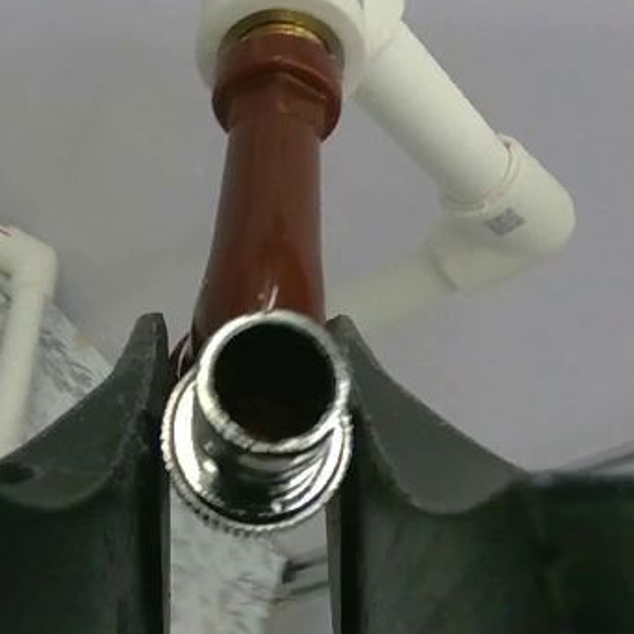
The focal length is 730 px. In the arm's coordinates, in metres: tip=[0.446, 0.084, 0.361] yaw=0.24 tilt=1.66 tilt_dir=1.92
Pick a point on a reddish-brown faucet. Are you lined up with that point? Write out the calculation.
Reddish-brown faucet: at (271, 201)
Spot straight below the gripper: left of the picture
Gap right in the picture ~ -0.021 m (measured parallel to the ground, though from here the point appears right of the landing spot)
Gap up in the picture ~ 0.005 m
Picture right, in the arm's axes = (cos(yaw), sin(yaw)) = (cos(0.24), sin(0.24)) = (0.971, 0.238)
Picture up, in the arm's axes = (-sin(yaw), cos(yaw)) = (-0.238, 0.971)
Move = gap right * picture right + gap up * picture up = -0.021 * (0.971, 0.238) + 0.005 * (-0.238, 0.971) = (-0.022, 0.000) m
New position = tip + move = (0.446, 0.084) + (-0.022, 0.000) = (0.424, 0.084) m
Distance to move = sqrt((-0.022)**2 + 0.000**2) = 0.022 m
Lined up (within 0.02 m)? 0.022 >= 0.02, so no
